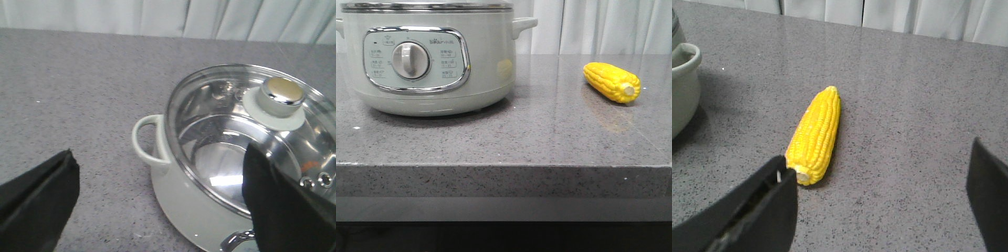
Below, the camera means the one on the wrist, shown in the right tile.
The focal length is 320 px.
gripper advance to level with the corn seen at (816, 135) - 0.242 m
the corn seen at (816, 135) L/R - left
